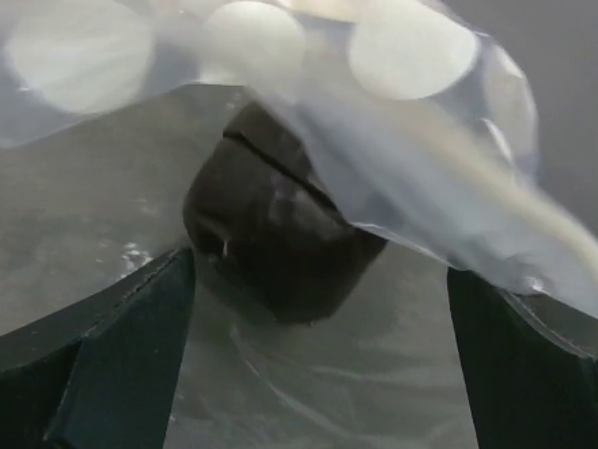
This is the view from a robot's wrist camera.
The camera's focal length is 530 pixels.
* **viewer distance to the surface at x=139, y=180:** 18.2 centimetres
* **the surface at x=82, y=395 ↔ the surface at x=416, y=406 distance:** 12.7 centimetres
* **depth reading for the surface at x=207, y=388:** 16.3 centimetres
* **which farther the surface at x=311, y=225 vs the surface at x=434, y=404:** the surface at x=434, y=404
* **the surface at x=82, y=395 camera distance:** 8.5 centimetres
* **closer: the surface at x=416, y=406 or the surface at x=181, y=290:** the surface at x=181, y=290
